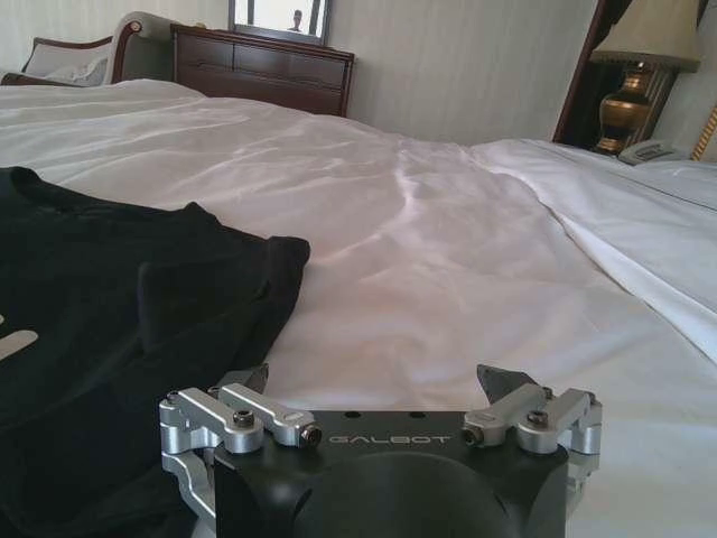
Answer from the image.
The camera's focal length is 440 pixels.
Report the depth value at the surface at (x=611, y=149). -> 2.09 m
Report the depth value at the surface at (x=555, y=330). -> 0.33 m
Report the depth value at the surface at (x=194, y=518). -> 0.17 m
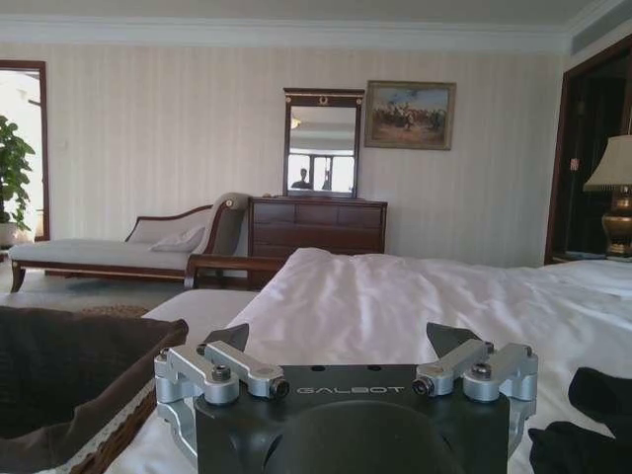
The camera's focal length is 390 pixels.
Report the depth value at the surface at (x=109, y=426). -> 0.38 m
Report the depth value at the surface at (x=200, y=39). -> 3.60 m
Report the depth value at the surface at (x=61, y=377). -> 0.63 m
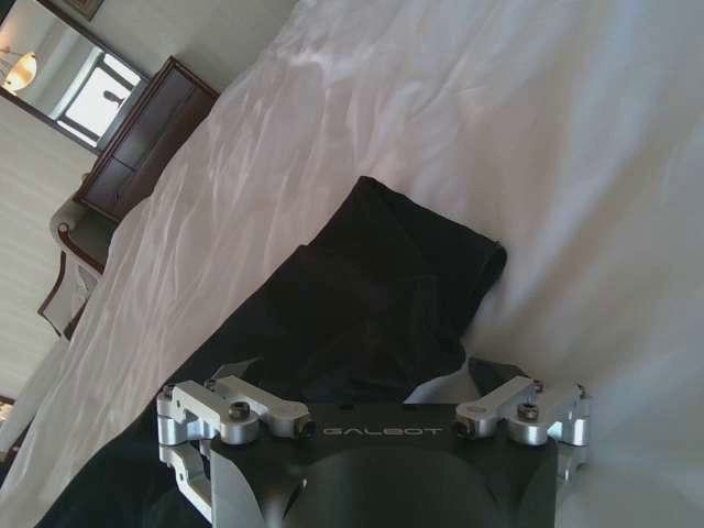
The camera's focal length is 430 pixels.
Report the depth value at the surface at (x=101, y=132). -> 3.13 m
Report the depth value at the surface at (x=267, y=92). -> 0.88 m
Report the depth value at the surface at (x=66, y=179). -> 3.22 m
